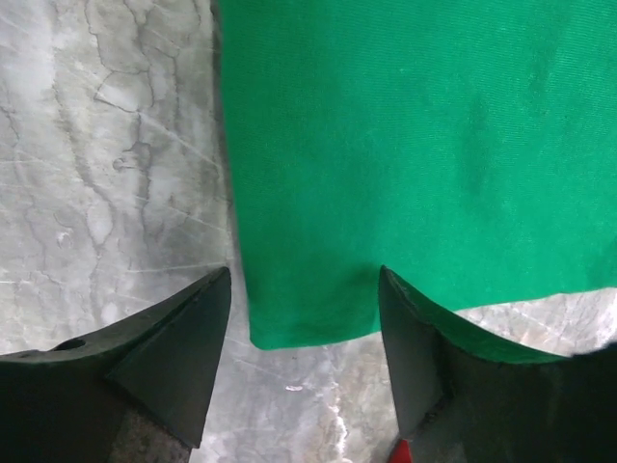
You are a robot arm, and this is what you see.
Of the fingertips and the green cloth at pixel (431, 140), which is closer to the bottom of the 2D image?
The fingertips are nearer the bottom of the 2D image than the green cloth at pixel (431, 140).

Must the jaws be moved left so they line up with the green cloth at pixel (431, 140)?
No.

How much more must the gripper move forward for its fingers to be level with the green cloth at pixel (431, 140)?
Estimated 3.4 centimeters.

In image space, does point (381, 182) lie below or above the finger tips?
Point (381, 182) appears above the finger tips in the picture.

